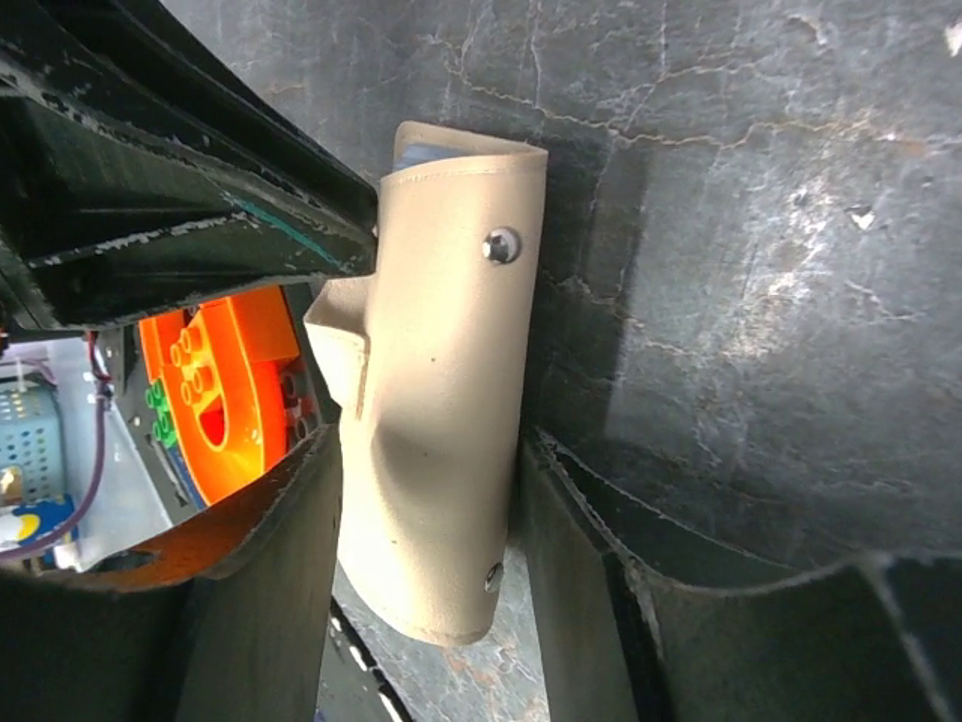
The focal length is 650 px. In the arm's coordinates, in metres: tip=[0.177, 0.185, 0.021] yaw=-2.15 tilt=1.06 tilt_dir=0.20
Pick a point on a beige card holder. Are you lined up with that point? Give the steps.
Beige card holder: pixel (420, 327)
Going straight down, the gripper lands at: (430, 436)
Gap right in the picture ≈ 0.009 m
Gap up in the picture ≈ 0.027 m
Picture right, in the arm's axes = (cos(yaw), sin(yaw)) = (cos(-2.15), sin(-2.15)) = (-0.547, -0.837)
Picture up, in the arm's axes = (-sin(yaw), cos(yaw)) = (0.837, -0.547)
Move = gap right × picture right + gap up × picture up = 0.009 × (-0.547, -0.837) + 0.027 × (0.837, -0.547) = (0.018, -0.022) m
Goal = tip + move = (0.177, 0.185) + (0.018, -0.022) = (0.195, 0.163) m
Length of the move = √(0.018² + (-0.022)²) = 0.028 m
Lined up (within 0.02 m)? 0.028 ≥ 0.02, so no
